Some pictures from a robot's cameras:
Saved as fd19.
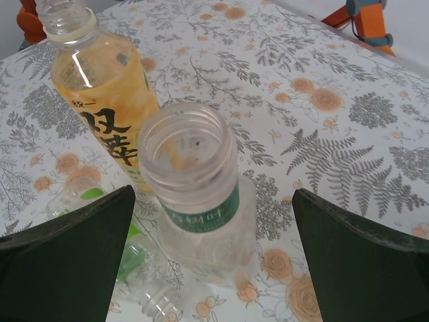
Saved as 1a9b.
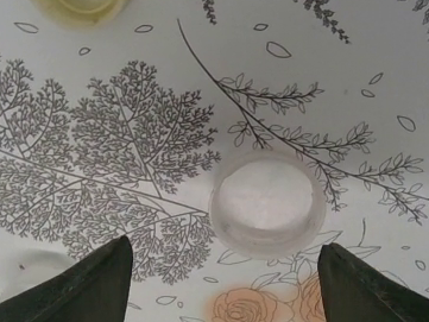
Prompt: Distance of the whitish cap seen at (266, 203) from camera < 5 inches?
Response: No.

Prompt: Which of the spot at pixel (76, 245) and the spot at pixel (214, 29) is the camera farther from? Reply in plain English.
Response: Between the spot at pixel (76, 245) and the spot at pixel (214, 29), the more distant from the lens is the spot at pixel (76, 245).

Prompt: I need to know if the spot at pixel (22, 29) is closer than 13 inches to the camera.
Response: Yes.

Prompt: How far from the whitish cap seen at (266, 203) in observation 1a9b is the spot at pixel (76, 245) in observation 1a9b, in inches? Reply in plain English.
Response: distance from the spot at pixel (76, 245) in observation 1a9b to the whitish cap seen at (266, 203) in observation 1a9b is roughly 3.1 inches

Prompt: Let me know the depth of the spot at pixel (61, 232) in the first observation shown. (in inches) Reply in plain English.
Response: Looking through the camera, the spot at pixel (61, 232) in the first observation shown is about 3.3 inches away.

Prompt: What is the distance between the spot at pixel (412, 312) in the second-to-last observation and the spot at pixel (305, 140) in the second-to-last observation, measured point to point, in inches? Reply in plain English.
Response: The spot at pixel (412, 312) in the second-to-last observation and the spot at pixel (305, 140) in the second-to-last observation sit about 11.1 inches from each other.

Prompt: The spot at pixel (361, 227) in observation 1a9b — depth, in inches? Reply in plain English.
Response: The distance from the camera to the spot at pixel (361, 227) in observation 1a9b comes out to 7.0 inches.

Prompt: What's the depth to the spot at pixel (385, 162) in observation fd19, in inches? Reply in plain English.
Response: The camera is separated from the spot at pixel (385, 162) in observation fd19 by 11.9 inches.

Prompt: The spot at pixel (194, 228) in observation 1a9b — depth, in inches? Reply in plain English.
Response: From the lens, the spot at pixel (194, 228) in observation 1a9b is about 7.2 inches away.

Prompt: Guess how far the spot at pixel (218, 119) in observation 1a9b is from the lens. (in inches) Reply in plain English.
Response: The range from the camera to the spot at pixel (218, 119) in observation 1a9b is 6.5 inches.

